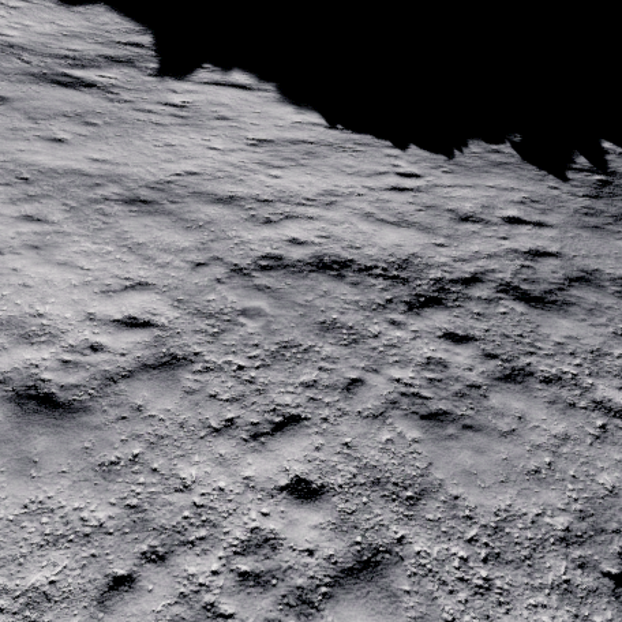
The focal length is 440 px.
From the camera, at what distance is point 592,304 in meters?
9.28

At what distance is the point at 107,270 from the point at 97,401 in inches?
126

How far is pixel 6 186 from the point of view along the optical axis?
10.2 m

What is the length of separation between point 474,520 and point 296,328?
4.08 m

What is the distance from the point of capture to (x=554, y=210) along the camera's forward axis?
12117 mm

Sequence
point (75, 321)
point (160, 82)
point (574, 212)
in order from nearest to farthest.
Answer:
point (75, 321) < point (574, 212) < point (160, 82)

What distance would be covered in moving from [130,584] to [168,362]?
317 cm

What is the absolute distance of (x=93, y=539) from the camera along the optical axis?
4981mm

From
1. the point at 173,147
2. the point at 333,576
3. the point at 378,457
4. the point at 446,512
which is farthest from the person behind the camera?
the point at 173,147

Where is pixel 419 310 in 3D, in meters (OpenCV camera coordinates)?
(2.15, -0.03, 8.70)

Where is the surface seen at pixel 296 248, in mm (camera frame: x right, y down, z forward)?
(-327, -1414, 9827)

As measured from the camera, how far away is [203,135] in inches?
552

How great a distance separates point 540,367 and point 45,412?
314 inches

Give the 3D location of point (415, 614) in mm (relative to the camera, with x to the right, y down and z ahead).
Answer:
(1148, 3339, 4878)

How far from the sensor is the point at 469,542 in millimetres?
5556

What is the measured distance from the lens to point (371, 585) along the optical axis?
5.03 m

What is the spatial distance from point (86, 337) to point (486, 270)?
8.26 metres

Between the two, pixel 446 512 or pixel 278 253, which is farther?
pixel 278 253

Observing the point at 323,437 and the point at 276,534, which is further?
the point at 323,437

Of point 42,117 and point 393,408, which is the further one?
point 42,117

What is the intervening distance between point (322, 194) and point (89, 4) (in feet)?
82.8

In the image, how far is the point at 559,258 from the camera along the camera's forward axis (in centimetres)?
1045

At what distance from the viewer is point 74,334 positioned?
716 centimetres
